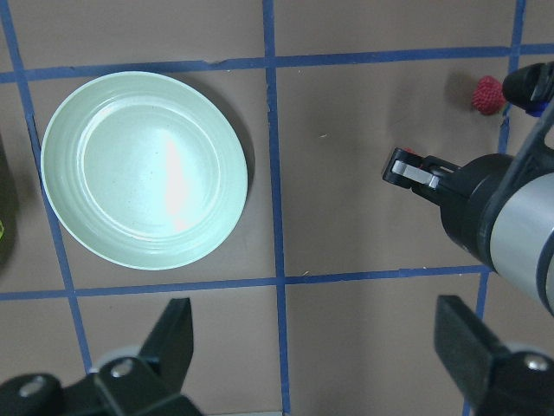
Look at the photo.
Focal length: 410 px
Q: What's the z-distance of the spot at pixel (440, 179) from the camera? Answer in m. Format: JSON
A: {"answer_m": 0.294}
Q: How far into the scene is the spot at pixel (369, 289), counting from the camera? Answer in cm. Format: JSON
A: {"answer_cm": 47.5}
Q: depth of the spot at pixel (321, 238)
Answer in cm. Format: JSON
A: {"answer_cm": 45.2}
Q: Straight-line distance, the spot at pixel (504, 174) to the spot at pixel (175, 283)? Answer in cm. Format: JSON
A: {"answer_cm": 35.6}
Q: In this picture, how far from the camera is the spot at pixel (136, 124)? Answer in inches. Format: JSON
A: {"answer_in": 15.7}
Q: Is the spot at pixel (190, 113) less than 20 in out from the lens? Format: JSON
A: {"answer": true}
